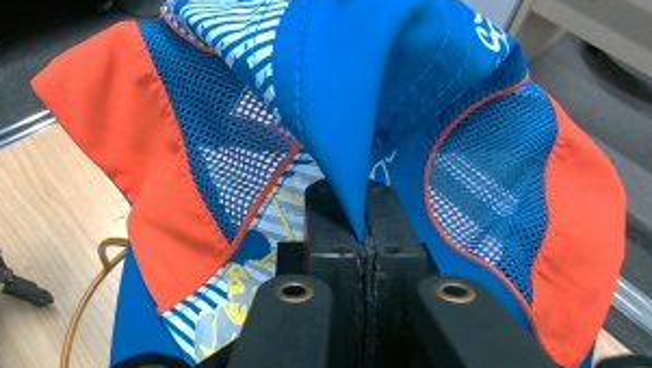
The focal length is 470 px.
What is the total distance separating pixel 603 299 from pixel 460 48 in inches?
3.18

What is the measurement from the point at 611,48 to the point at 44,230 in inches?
54.05

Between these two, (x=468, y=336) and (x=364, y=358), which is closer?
(x=468, y=336)

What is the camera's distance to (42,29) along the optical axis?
157.2 centimetres

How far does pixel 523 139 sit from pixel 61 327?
43.3cm

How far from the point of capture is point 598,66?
1.792 metres

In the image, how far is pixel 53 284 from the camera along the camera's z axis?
44.2cm

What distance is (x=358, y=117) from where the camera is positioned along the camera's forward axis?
9.7 centimetres

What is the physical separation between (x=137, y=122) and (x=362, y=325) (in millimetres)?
104

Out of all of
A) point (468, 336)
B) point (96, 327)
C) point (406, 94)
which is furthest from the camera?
point (96, 327)

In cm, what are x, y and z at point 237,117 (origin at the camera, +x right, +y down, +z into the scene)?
(-2.7, -2.0, 14.2)

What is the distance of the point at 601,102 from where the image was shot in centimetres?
166.3

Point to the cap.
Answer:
(334, 133)

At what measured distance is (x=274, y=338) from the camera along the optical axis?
0.060 meters

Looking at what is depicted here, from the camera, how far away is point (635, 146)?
1.553 metres

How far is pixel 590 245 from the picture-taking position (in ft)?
0.451

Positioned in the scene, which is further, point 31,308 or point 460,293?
point 31,308

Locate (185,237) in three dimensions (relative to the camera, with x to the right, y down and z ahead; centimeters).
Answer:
(-4.3, 1.6, 14.0)
